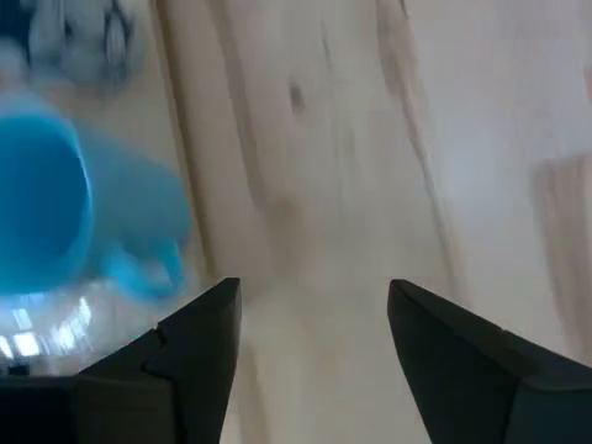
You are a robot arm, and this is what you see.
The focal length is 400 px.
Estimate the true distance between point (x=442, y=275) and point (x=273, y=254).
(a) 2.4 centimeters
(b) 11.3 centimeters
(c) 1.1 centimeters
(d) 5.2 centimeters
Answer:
b
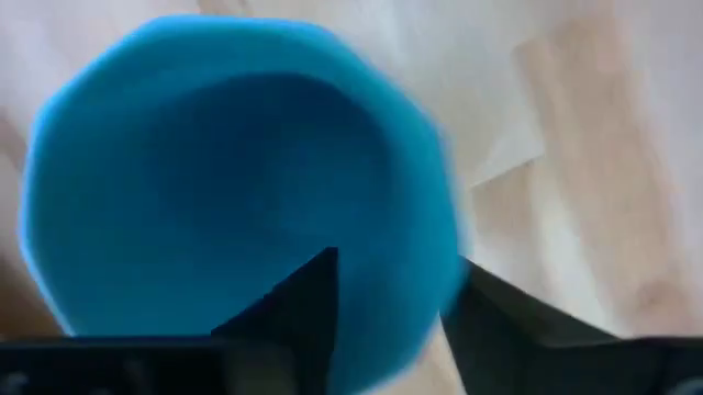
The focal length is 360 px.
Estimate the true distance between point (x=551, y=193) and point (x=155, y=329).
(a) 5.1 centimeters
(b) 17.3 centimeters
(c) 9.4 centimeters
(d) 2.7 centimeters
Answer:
b
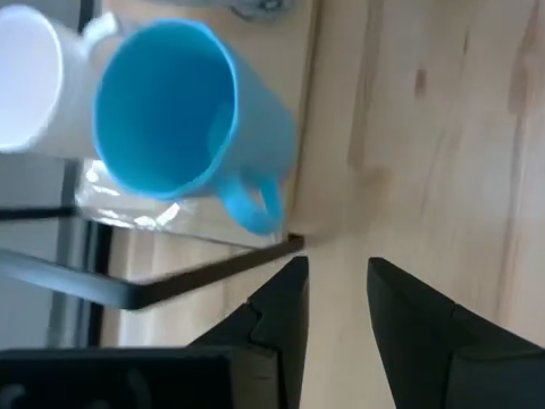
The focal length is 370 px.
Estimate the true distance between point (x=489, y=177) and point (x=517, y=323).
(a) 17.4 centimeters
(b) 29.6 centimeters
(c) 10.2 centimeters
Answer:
c
